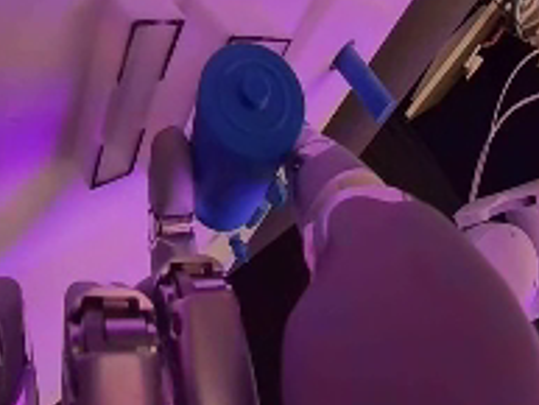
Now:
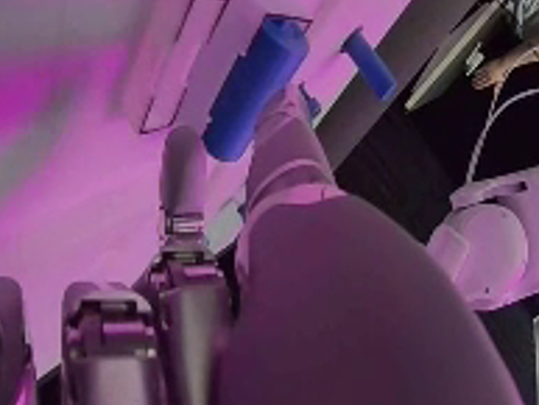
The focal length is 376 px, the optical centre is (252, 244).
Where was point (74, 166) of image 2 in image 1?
[27, 225]
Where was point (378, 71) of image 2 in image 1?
[372, 87]
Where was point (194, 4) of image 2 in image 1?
[136, 33]
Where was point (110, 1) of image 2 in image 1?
[37, 42]
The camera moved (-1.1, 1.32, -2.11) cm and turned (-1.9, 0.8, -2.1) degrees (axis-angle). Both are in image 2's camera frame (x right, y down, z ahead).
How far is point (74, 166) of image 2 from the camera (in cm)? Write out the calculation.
Same point in image 1: (27, 225)
Lens distortion: too large to triangulate
Depth ≈ 14.5 cm
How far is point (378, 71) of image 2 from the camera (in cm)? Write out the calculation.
Same point in image 1: (372, 87)
Lens distortion: too large to triangulate
Depth ≈ 22.9 cm
